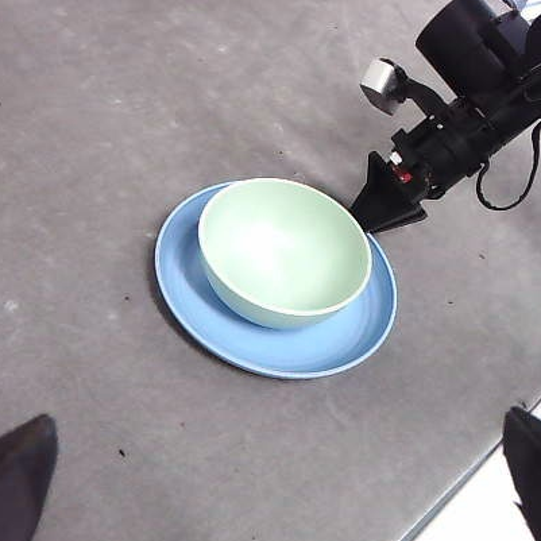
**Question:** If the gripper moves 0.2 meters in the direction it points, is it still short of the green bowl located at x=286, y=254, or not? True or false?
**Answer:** True

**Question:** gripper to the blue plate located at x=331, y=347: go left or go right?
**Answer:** right

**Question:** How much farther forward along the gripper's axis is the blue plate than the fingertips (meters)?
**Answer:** 0.318

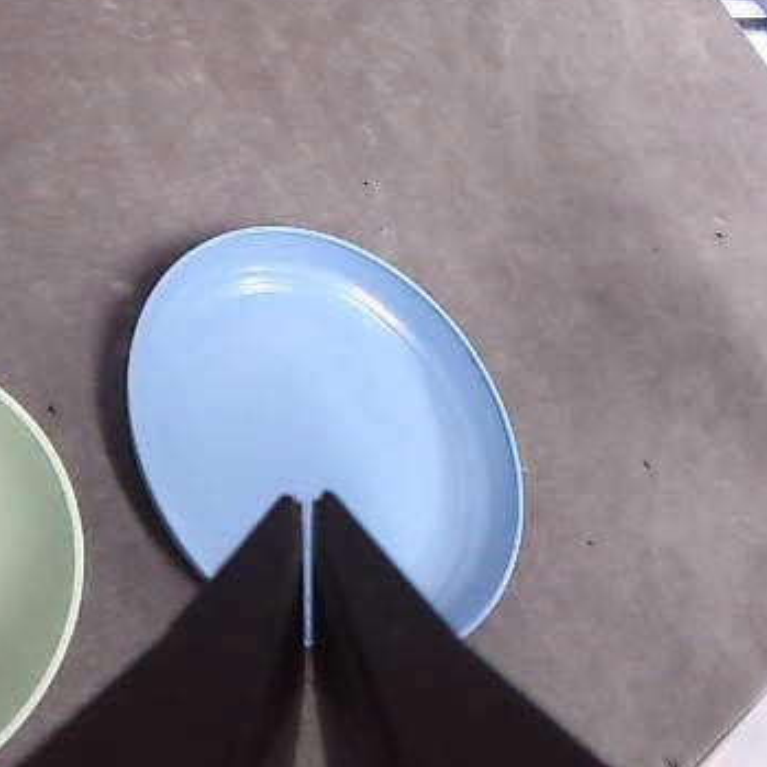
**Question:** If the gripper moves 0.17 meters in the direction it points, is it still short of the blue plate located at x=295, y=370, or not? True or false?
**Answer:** True

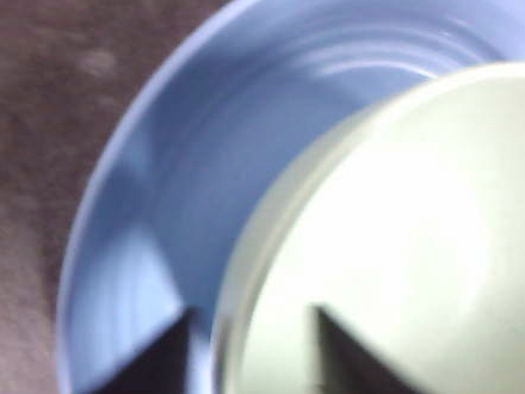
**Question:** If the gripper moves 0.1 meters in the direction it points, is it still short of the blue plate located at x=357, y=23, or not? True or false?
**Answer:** False

